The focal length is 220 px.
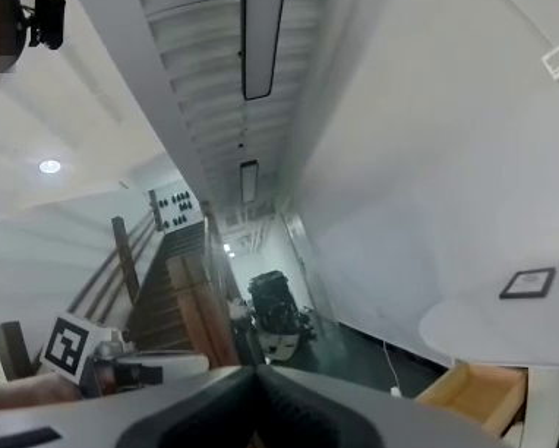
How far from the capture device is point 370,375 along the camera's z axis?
4.970ft

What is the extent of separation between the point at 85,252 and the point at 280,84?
9.008 ft

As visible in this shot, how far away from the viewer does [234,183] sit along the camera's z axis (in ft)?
11.278

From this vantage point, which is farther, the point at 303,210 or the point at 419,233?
the point at 303,210

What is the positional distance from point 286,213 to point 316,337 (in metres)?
2.175

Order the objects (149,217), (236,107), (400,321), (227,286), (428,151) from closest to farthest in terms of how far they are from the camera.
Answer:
(428,151)
(400,321)
(236,107)
(227,286)
(149,217)

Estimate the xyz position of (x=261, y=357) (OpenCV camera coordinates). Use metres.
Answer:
(-0.183, 1.516, 2.214)

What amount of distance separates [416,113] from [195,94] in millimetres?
1567

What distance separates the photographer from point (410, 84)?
97.1 cm

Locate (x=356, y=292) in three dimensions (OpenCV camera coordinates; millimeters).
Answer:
(826, 702, 2227)

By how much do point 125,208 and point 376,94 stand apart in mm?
4204

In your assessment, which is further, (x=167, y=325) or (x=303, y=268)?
(x=303, y=268)

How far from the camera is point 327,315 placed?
334.6 centimetres

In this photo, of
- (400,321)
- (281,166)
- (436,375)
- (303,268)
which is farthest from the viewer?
(303,268)

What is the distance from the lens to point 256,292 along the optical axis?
3098 mm

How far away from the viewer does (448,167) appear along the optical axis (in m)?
0.935

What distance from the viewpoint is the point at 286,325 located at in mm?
3055

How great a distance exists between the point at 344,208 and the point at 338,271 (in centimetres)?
86.4

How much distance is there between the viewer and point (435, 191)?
41.39 inches

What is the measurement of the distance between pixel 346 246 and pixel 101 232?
3.157 metres

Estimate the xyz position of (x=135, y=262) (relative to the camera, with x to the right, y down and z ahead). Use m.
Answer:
(-2.230, 0.556, 2.951)

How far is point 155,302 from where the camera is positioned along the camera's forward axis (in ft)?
8.203

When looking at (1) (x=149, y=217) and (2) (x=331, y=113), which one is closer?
(2) (x=331, y=113)
